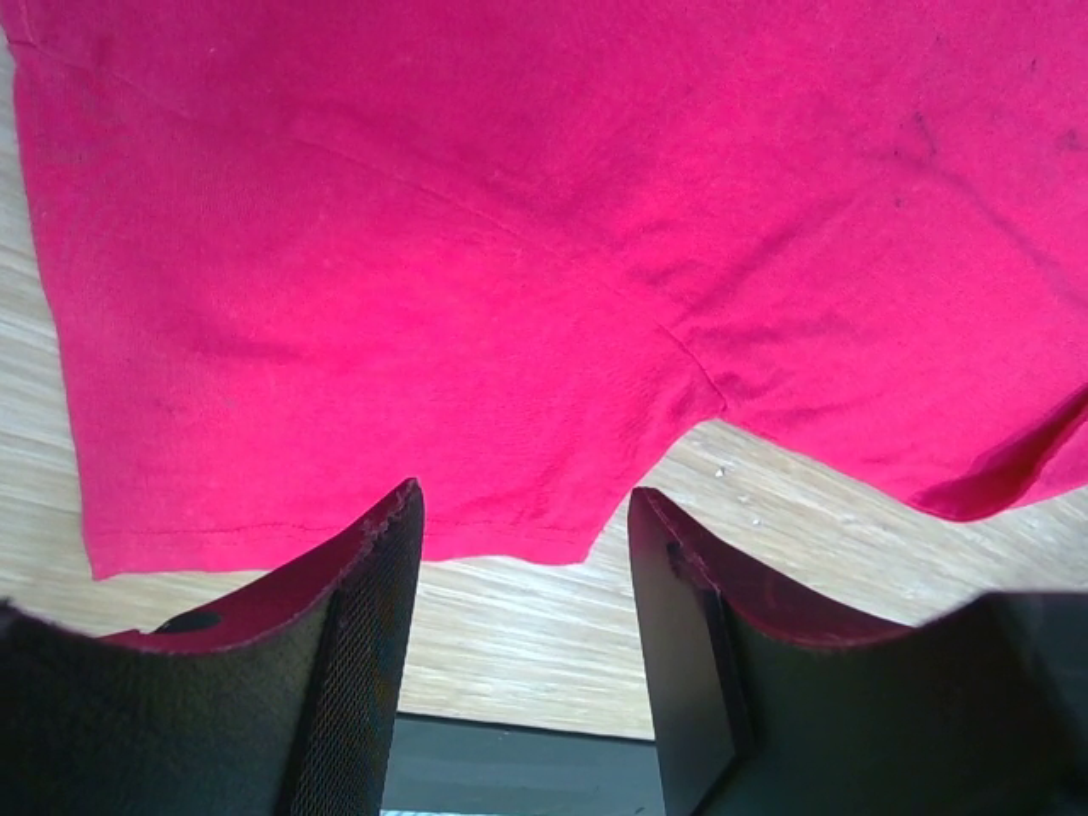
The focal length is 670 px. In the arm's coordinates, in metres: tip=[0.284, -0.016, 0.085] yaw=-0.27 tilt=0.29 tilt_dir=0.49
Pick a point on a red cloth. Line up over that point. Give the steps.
Red cloth: at (473, 247)
Going straight down, the gripper lands at: (481, 325)
Offset right in the image ~ -0.002 m
Offset up in the image ~ 0.026 m
Image right, in the arm's axes = (cos(yaw), sin(yaw)) = (cos(-0.27), sin(-0.27)) = (0.964, -0.267)
Image up, in the arm's axes = (-sin(yaw), cos(yaw)) = (0.267, 0.964)
Move = offset right * image right + offset up * image up = -0.002 * (0.964, -0.267) + 0.026 * (0.267, 0.964) = (0.005, 0.026) m
Target = tip + move = (0.284, -0.016) + (0.005, 0.026) = (0.289, 0.010) m
Distance to move = sqrt(0.005**2 + 0.026**2) = 0.026 m
Lined up to begin with (within 0.02 m)? 0.026 >= 0.02, so no
